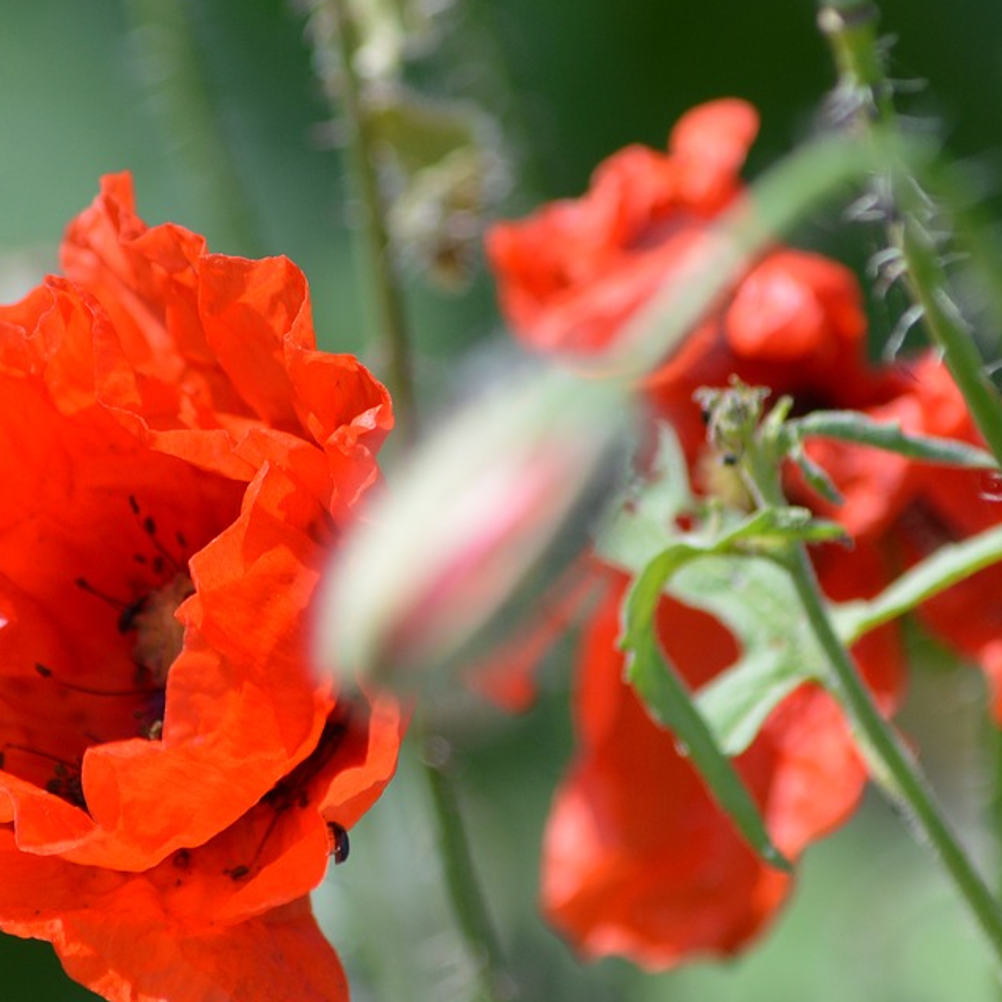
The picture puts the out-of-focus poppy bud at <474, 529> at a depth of 0.209 metres.
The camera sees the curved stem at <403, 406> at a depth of 0.308 metres.
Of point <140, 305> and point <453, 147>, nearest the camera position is point <140, 305>.
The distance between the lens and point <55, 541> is 0.290 metres.
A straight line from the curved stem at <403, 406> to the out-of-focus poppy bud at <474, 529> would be 0.099 metres long.
